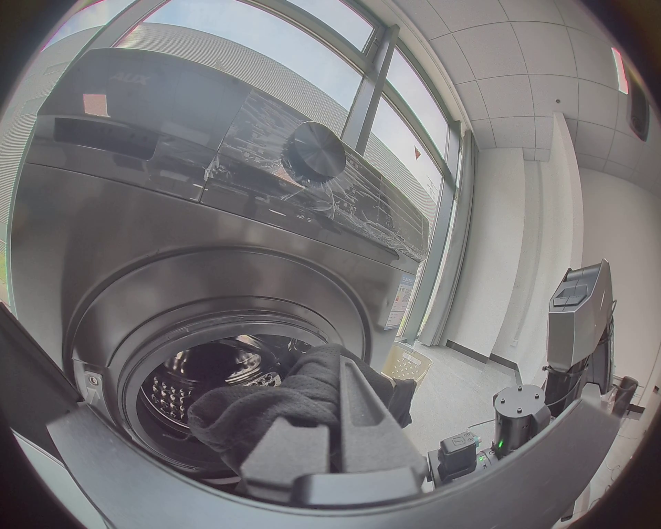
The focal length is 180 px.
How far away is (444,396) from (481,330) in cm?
115.7

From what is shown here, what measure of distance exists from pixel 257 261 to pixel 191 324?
0.282 ft

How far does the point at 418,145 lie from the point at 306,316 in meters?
1.797

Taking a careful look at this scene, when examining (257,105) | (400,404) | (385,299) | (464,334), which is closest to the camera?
(257,105)

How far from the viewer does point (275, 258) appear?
170 millimetres

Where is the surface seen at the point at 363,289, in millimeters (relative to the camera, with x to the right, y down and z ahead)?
(48, 37, 252)

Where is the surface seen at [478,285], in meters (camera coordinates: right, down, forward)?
(1.696, 0.249, 1.681)

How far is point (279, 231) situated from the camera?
0.160 meters

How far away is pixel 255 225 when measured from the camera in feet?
0.477

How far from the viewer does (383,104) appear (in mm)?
992

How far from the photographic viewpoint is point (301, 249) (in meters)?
0.178

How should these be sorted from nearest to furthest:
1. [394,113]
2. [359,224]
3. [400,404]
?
[359,224] < [400,404] < [394,113]

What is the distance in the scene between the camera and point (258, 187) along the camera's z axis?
0.136 meters

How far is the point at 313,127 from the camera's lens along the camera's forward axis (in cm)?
14.6

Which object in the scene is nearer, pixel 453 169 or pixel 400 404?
pixel 400 404

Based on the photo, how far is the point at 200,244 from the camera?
0.403 feet

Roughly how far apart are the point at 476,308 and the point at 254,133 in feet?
7.882

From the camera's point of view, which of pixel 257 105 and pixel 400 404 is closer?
pixel 257 105

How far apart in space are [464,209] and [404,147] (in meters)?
1.114

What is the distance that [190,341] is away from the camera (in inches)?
5.11

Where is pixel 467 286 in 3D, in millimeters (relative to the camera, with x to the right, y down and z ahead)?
(1604, 261, 1761)

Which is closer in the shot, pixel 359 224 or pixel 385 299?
pixel 359 224

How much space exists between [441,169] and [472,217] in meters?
0.725
